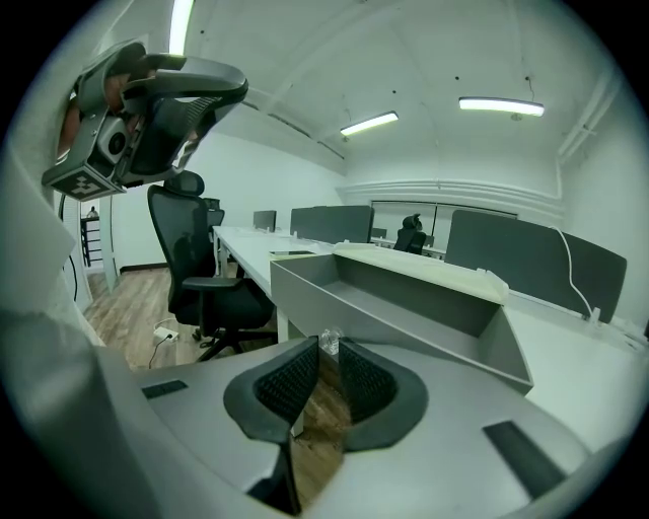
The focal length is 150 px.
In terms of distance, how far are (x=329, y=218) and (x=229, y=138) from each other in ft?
10.239

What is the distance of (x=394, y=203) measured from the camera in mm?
3776

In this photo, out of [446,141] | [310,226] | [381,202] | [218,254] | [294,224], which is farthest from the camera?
[381,202]

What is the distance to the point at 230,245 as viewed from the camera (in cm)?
60.3

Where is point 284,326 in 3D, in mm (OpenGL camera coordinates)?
(-92, -141, -306)

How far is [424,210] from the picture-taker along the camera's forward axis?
3.227m

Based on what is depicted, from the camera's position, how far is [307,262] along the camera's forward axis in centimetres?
23.4

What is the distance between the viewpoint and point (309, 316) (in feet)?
0.447

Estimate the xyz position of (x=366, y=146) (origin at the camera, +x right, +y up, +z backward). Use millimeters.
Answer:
(1074, 3172, -3592)

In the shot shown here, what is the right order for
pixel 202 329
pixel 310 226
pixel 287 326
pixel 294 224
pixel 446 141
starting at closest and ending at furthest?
pixel 287 326
pixel 202 329
pixel 310 226
pixel 294 224
pixel 446 141

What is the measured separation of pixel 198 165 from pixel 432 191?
465.0cm

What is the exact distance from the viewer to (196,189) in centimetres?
72.0

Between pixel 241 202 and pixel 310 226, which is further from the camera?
pixel 241 202

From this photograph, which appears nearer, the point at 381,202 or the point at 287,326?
the point at 287,326

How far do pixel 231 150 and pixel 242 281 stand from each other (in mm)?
3225

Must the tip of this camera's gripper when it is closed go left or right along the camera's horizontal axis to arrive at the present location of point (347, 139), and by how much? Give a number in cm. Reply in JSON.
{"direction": "right", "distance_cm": 44.6}

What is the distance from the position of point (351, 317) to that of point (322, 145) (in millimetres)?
4767

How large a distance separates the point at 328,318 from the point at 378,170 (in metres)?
4.406

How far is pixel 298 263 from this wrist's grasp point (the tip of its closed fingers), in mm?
125

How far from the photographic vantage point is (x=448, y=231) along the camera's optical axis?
2.855m

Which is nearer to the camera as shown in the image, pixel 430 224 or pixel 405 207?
pixel 430 224

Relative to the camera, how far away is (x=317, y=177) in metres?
3.737

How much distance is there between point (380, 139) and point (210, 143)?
149.51 inches

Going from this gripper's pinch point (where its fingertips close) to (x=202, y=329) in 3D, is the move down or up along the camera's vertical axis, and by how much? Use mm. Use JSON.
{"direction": "down", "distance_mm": 250}

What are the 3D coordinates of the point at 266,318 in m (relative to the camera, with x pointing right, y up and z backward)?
(-0.291, -0.274, -0.673)

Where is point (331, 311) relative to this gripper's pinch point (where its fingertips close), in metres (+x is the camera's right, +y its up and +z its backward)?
(0.010, 0.012, -0.015)

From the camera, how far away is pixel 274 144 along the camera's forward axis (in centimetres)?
281.6
